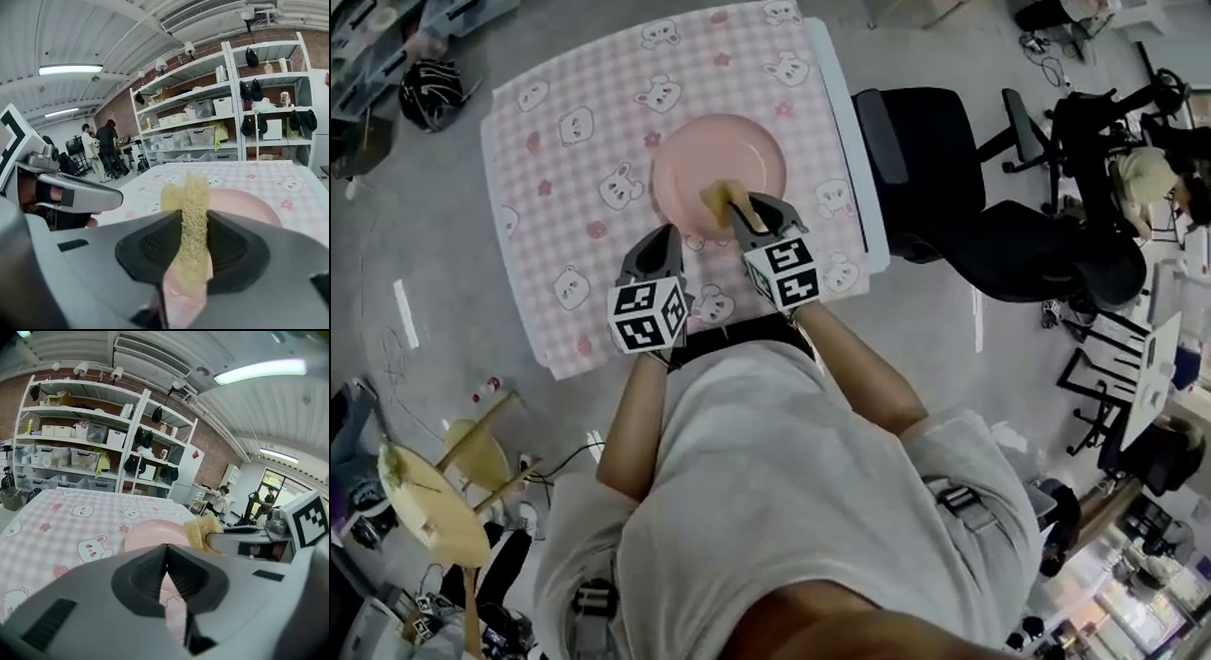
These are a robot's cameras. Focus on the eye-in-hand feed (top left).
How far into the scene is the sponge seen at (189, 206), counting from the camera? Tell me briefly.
I'd estimate 0.10 m.
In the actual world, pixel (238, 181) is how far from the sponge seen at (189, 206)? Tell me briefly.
Looks like 0.31 m.
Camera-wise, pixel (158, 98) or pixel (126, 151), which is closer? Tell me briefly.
That's pixel (158, 98).
